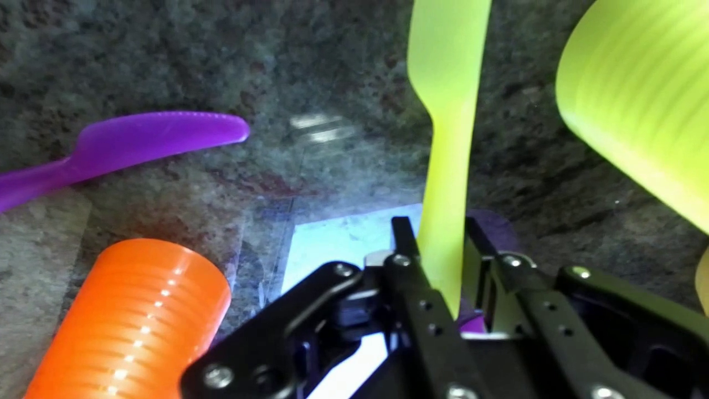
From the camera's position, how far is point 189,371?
0.082 meters

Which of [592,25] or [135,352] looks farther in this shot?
[135,352]

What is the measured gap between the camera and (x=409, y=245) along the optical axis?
0.456ft

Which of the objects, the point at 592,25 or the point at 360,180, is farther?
the point at 360,180

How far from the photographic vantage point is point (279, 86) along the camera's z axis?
164 millimetres

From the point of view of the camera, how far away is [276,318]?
0.320 feet

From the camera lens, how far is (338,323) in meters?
0.119

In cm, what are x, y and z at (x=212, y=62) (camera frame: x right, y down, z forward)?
(-5.7, -5.4, 15.9)

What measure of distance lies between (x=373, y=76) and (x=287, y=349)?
0.363 ft

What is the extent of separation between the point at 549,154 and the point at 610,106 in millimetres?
51

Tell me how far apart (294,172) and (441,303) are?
0.111 metres

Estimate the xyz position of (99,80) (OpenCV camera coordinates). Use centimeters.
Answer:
(-10.4, -4.9, 16.4)

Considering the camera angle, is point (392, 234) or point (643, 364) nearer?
point (643, 364)

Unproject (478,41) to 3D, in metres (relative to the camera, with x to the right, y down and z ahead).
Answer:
(0.043, -0.057, 0.146)

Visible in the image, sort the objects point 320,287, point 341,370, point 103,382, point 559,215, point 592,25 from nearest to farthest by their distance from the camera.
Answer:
point 320,287 → point 592,25 → point 103,382 → point 559,215 → point 341,370

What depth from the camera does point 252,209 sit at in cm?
20.3

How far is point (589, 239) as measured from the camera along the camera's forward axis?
0.210 metres

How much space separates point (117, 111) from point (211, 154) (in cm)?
4.1

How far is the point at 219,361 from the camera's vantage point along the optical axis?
0.084m

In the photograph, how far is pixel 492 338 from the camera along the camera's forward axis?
0.096m

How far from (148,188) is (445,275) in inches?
5.69

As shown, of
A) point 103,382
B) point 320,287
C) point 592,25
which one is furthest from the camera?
point 103,382

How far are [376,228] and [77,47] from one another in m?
0.148
